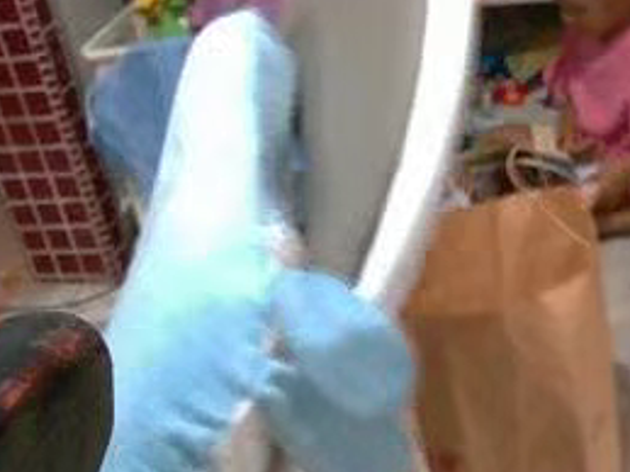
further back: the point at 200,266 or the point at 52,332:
point at 200,266
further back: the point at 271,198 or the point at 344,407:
point at 271,198
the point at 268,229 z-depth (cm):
47.6
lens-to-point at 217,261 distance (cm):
44.9
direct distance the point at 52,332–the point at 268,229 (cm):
38.7
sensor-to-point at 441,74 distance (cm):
41.5
